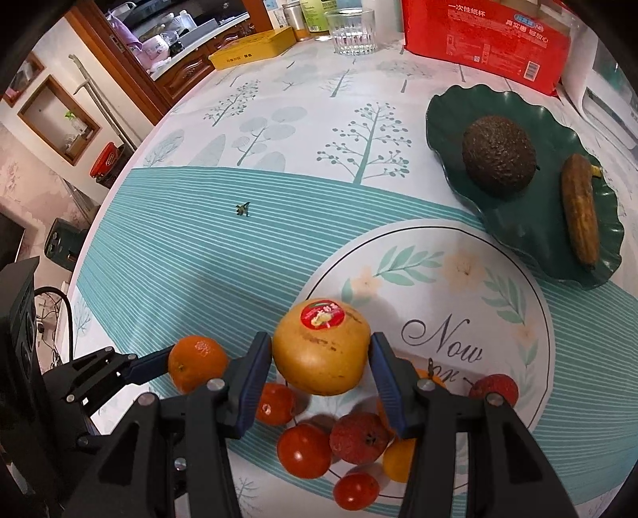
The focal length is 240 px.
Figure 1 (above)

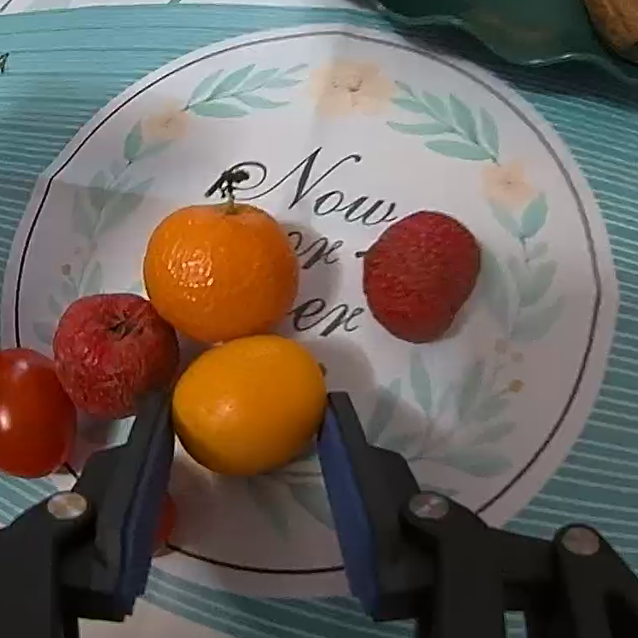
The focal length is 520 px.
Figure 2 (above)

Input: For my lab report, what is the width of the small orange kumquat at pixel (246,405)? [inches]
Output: 1.4 in
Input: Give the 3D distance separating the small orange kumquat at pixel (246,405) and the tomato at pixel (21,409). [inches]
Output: Roughly 2.4 in in a straight line.
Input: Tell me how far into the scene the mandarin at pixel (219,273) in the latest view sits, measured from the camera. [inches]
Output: About 4.8 in from the camera.
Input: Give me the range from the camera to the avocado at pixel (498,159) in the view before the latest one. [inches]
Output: That's 4.6 in.
